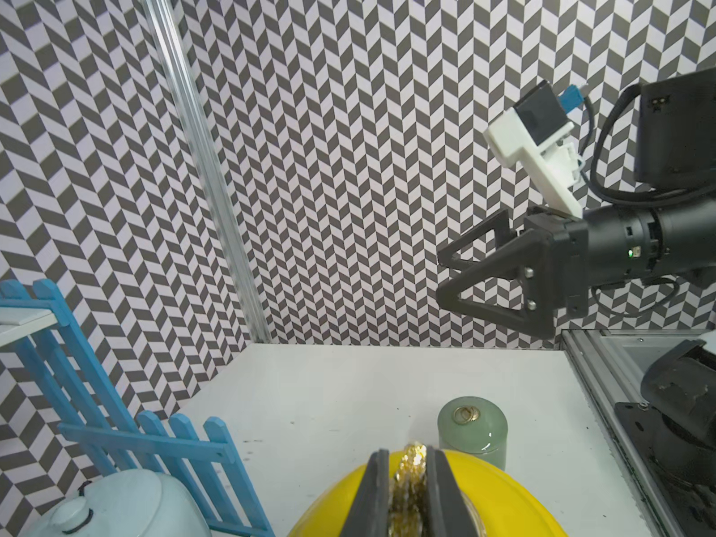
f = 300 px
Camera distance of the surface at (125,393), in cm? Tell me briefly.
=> The camera sees the surface at (125,393) at a depth of 51.3 centimeters.
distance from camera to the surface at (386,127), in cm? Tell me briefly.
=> The distance from the camera to the surface at (386,127) is 58.2 centimeters.
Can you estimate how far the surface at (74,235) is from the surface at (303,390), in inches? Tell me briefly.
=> As the crow flies, the surface at (303,390) to the surface at (74,235) is 15.7 inches.
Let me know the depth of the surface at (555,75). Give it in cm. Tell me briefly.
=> The z-distance from the camera to the surface at (555,75) is 47.6 centimeters.
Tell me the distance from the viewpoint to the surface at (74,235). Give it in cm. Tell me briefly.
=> The camera is separated from the surface at (74,235) by 47.5 centimeters.
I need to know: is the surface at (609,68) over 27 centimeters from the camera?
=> Yes
